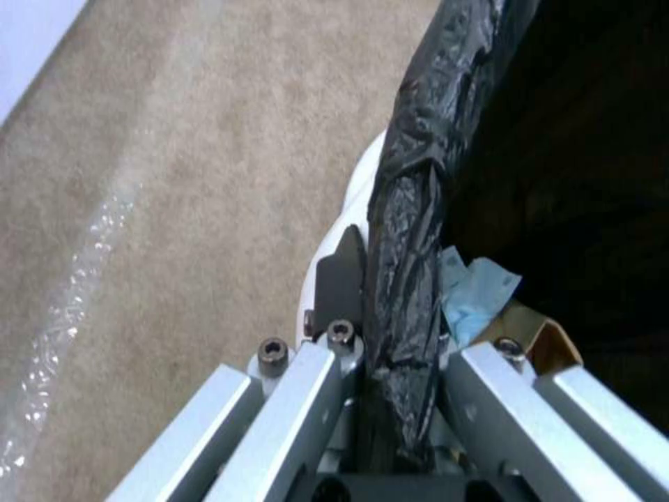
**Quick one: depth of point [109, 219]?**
47.4 cm

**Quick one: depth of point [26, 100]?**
50.3 cm

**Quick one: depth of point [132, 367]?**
41.0 cm

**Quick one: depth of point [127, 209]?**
48.9 cm

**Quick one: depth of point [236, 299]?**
48.2 cm

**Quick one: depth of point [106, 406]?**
38.6 cm

